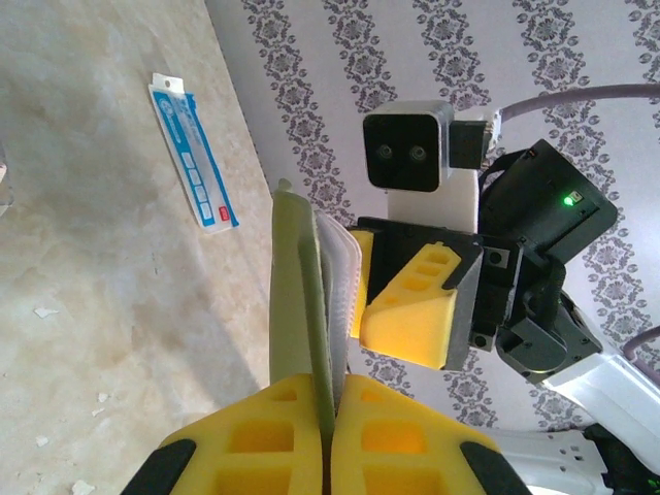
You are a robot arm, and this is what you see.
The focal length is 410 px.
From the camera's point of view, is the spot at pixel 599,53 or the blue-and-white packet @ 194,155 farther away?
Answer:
That's the spot at pixel 599,53.
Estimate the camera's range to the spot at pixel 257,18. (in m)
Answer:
It's about 0.702 meters away.
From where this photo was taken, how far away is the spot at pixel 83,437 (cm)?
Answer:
Depth: 26.2 centimeters.
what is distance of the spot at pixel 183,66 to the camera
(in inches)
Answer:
20.5 inches or so.
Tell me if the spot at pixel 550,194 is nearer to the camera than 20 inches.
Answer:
Yes.
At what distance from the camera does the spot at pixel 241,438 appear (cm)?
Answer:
It's 7.0 centimeters away.
